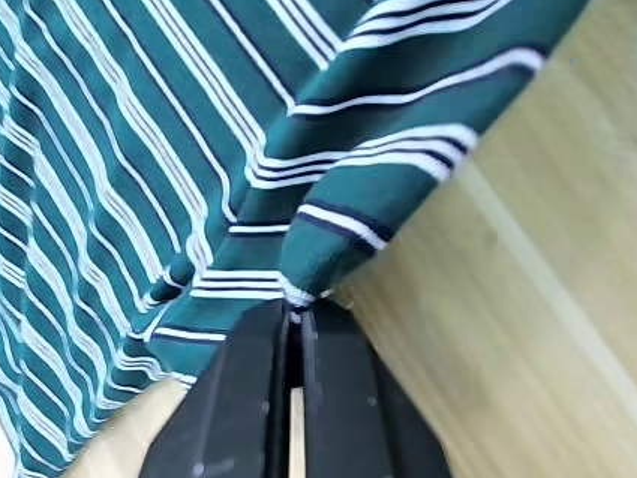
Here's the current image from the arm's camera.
What is the distance between the camera and pixel (468, 110) (cm)?
9.0 centimetres.
Need depth of pixel (155, 83) from the camera. [cm]
15.0 centimetres.
I'm checking: the fabric at (319, 240) further than 10 centimetres from the camera?
No.
Find the distance between pixel (308, 328) and the camera. [cm]
7.9 centimetres.
Say whether pixel (242, 41) sits closer to the lens than pixel (348, 420) does.
No.
which one closer to camera, pixel (333, 17) or pixel (54, 182)?
Pixel (333, 17).
Give an estimate of the distance between the fabric at (319, 240) and pixel (242, 41). [cm]
7.5 centimetres.
